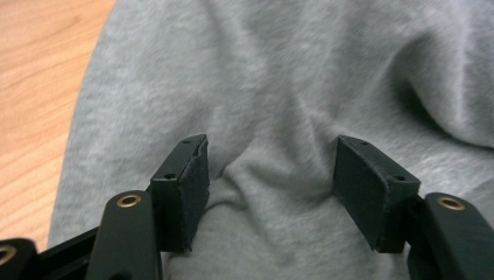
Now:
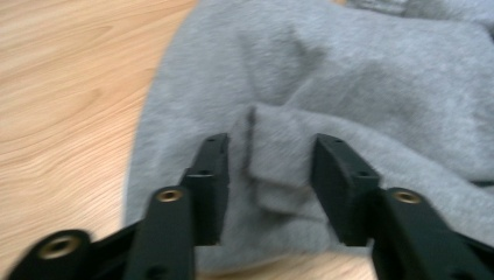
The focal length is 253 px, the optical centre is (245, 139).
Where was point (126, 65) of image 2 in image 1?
out of view
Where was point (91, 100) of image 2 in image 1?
[69, 25]
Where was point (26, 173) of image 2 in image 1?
out of view
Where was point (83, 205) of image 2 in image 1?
[47, 114]
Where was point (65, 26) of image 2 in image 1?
out of view
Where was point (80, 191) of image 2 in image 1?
[47, 102]
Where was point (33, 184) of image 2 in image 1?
out of view
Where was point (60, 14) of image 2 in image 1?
out of view
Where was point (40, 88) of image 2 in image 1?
[17, 15]
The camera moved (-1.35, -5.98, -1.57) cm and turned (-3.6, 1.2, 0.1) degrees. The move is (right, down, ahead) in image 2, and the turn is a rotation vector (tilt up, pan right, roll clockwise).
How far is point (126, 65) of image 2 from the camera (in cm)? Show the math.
Same point in image 1: out of view, so can't triangulate
Depth by eye ≈ 19.0 cm
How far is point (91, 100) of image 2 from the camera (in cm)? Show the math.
Same point in image 1: (69, 25)
Lens distortion: small
With the camera's turn undone = (69, 25) rotated by (3.6, -1.2, -0.1) degrees = (55, 4)
Disparity in y = 4 − 100 = -96 px
Pixels from centre = 4 − 139 = -135 px
Depth = (focal length × move down − pixels from centre × move ahead) ÷ disparity = (253 × (-5.98) − (-135) × (-1.57)) ÷ (-96) = (-1512.94 − 211.95) ÷ (-96) = -1724.89 ÷ (-96) = 18.0 cm
